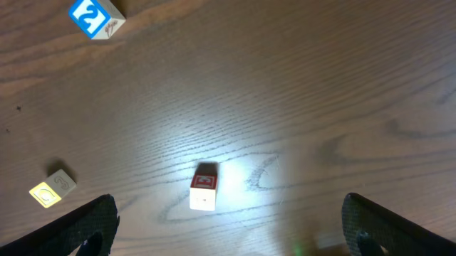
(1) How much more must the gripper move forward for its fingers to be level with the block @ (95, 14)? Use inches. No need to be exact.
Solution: 6in
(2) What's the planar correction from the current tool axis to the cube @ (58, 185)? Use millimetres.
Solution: left: 211mm, down: 115mm
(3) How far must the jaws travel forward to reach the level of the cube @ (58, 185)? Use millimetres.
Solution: 156mm
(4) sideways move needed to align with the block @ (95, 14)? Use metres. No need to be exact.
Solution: left: 0.12m
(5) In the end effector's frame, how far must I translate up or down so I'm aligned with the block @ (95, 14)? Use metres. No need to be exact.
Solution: up: 0.08m
